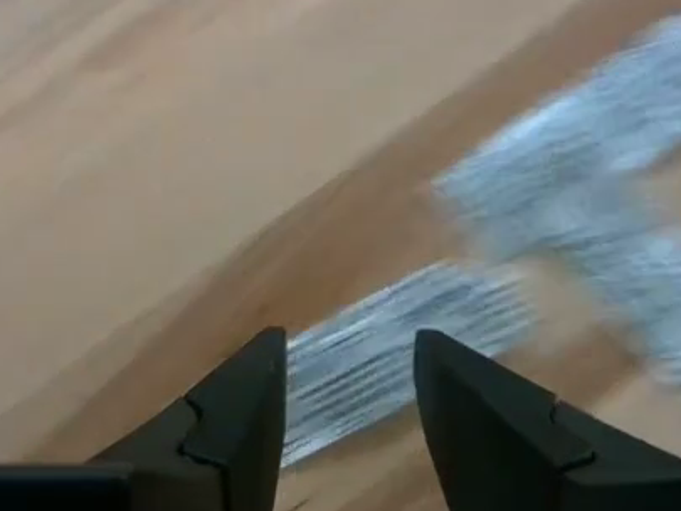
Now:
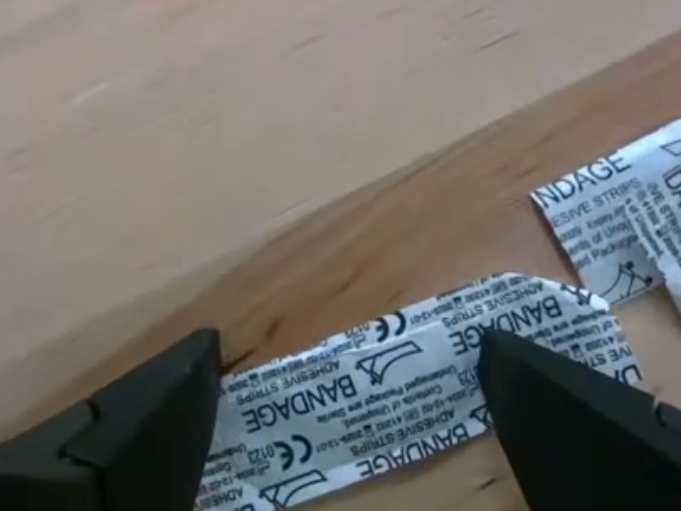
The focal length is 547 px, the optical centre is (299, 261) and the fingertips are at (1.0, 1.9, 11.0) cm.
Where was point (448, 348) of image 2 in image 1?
[394, 330]
